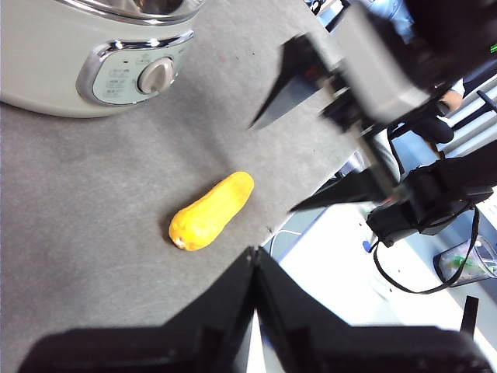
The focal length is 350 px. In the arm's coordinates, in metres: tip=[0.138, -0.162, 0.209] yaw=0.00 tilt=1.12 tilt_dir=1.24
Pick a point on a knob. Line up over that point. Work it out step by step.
Knob: at (156, 78)
Spot straight below the gripper: (101, 371)
Error right in the picture ≈ -0.034 m (measured in the arm's xy plane; from this camera angle, the point appears right of the landing spot)
Error up in the picture ≈ 0.214 m
Picture right, in the arm's axes = (cos(yaw), sin(yaw)) = (cos(0.00), sin(0.00)) = (1.000, 0.000)
Picture up, in the arm's axes = (-sin(yaw), cos(yaw)) = (0.000, 1.000)
Move = error right × picture right + error up × picture up = -0.034 × (1.000, 0.000) + 0.214 × (0.000, 1.000) = (-0.034, 0.214) m
Goal = tip + move = (0.138, -0.162) + (-0.034, 0.214) = (0.104, 0.052) m
Length of the move = √((-0.034)² + 0.214²) = 0.217 m
Lined up already (within 0.02 m)? 0.217 ≥ 0.02, so no
